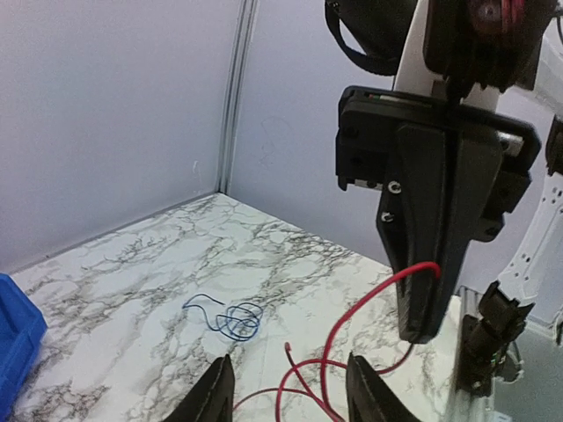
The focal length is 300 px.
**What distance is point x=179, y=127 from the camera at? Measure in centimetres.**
around 67.8 centimetres

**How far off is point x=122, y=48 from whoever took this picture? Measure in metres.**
around 0.457 metres

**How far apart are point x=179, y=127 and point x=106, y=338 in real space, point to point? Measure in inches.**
around 20.3 inches

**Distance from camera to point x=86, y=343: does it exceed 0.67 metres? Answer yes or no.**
no

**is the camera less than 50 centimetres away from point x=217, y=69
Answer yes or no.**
no

